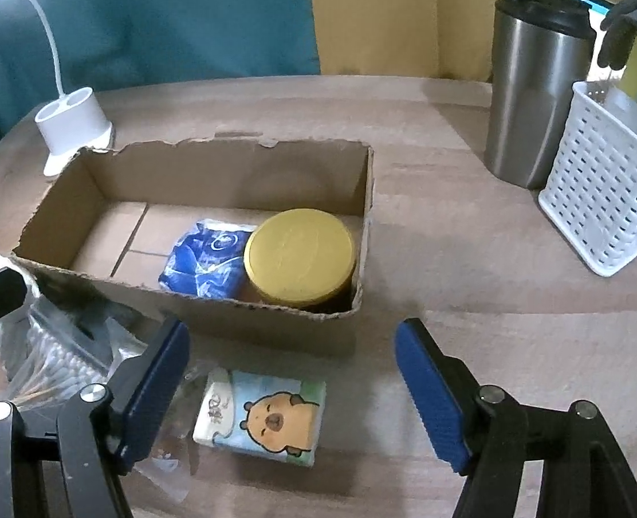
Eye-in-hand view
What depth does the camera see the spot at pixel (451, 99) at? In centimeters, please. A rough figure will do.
The camera is 38 cm from the spot at pixel (451, 99).

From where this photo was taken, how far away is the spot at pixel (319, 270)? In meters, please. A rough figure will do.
That's 0.17 m.

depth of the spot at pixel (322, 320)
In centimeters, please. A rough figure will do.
Approximately 16 cm.

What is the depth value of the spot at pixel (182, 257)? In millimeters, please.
About 236 mm.

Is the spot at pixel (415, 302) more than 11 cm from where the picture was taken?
Yep

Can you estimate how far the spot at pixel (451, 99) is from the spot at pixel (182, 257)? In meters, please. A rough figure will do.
Somewhere around 0.35 m.

